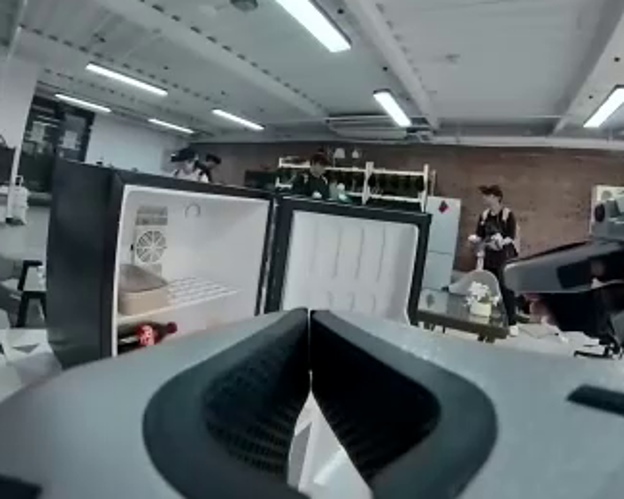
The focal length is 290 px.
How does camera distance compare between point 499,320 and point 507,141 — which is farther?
point 507,141

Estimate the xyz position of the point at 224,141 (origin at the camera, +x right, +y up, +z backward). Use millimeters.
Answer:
(-1719, 2044, -5205)

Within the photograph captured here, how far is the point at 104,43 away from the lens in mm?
2690

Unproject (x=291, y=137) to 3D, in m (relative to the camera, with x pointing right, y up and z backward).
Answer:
(-0.365, 2.004, -4.959)

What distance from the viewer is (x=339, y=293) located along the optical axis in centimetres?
78.1

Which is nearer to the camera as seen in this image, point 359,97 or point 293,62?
point 293,62

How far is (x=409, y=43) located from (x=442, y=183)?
266.4 cm

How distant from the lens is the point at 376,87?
349.7 cm

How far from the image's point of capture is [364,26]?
1.879 meters

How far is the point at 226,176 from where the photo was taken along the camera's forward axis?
209.89 inches

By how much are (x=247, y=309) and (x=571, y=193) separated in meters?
5.117

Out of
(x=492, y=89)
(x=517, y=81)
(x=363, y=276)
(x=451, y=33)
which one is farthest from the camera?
(x=492, y=89)

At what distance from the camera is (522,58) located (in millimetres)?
2119

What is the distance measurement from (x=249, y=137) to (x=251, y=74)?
1.750 metres

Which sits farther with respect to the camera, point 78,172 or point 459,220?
point 459,220

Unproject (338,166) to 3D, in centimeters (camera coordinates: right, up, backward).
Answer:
(47.7, 147.1, -505.5)

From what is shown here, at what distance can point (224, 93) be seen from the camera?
14.439 ft

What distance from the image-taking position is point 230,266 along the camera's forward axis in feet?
2.572

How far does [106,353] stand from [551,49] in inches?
138.40

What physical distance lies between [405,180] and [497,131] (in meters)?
1.746

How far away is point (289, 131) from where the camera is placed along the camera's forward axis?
16.328 feet

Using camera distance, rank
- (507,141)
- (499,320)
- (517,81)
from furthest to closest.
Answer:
1. (507,141)
2. (517,81)
3. (499,320)

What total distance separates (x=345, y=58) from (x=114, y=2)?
2512 millimetres
